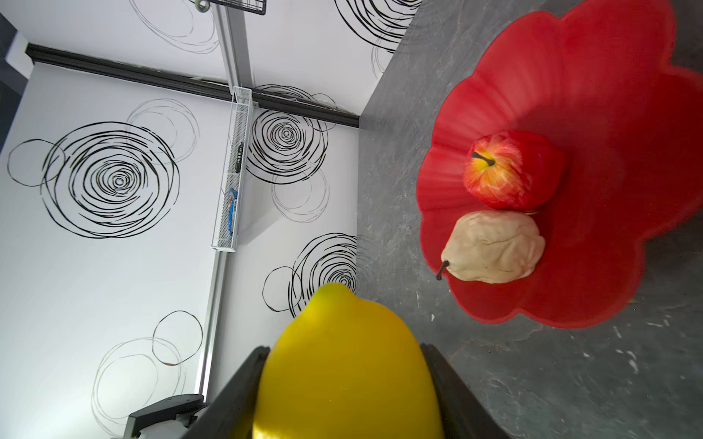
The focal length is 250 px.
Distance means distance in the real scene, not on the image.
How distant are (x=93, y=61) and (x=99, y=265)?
55.5cm

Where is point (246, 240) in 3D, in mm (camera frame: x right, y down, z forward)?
(-291, 64, 742)

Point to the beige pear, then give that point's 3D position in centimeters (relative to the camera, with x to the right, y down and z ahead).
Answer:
(494, 247), at (12.7, 2.3, 20.6)

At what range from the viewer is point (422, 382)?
0.068m

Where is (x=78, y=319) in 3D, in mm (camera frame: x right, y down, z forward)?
(-649, 232, 600)

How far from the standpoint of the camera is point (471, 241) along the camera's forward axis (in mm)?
217

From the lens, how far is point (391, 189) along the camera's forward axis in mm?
554

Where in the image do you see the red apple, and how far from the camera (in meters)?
(510,169), 0.196 meters

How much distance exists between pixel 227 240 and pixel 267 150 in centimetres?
32.2

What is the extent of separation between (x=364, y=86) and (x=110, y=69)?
75.4 centimetres

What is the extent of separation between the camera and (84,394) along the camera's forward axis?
0.575m

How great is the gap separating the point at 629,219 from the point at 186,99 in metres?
0.990

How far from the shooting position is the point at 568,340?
201 millimetres

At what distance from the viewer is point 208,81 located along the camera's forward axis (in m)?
0.789

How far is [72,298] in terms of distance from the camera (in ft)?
1.986

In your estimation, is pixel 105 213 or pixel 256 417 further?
pixel 105 213

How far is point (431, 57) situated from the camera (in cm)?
44.6

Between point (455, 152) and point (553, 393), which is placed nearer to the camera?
point (553, 393)

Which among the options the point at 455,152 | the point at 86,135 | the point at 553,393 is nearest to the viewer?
the point at 553,393
